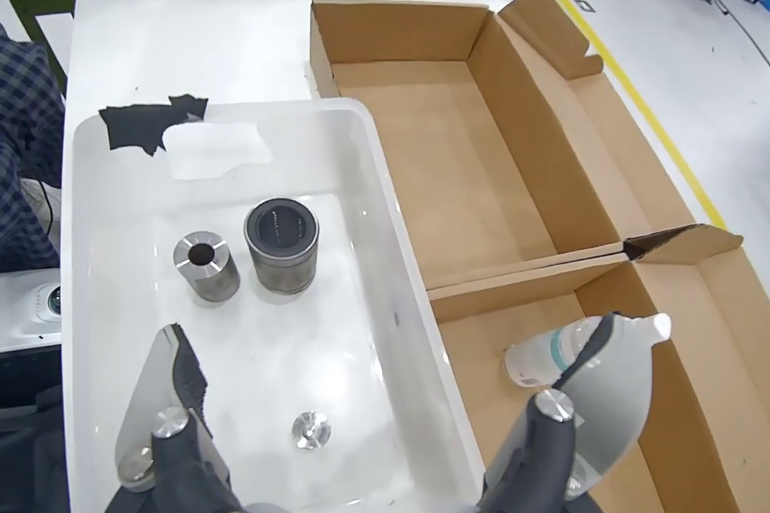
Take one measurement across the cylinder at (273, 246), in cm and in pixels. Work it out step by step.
True span ≈ 4.6 cm
Opposite edges: (248, 246), (317, 246)
Span in pixels = 317 - 248 = 69 px
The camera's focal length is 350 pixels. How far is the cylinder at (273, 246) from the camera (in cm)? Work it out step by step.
Depth = focal length · true span / span in pixels = 350 · 4.6 / 69 = 23.3 cm
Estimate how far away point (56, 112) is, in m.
0.511
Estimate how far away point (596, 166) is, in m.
0.345
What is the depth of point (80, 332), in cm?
18.8
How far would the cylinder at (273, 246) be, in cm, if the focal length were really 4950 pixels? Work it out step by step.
Depth = focal length · true span / span in pixels = 4950 · 4.6 / 69 = 330.0 cm
